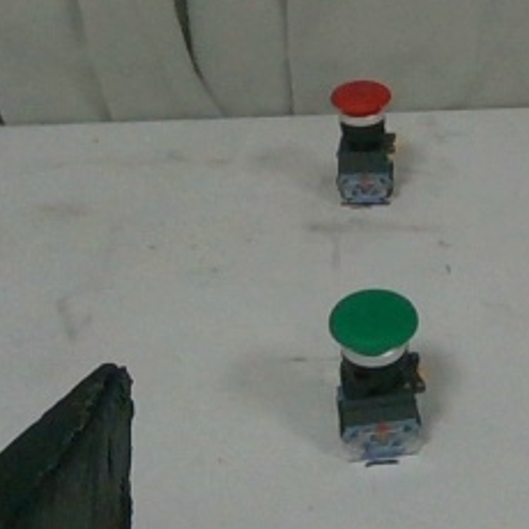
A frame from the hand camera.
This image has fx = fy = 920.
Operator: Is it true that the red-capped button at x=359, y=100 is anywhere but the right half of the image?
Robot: no
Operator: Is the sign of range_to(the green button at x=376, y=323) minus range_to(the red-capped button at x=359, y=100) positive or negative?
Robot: negative
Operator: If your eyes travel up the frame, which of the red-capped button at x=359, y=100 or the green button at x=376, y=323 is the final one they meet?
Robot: the red-capped button
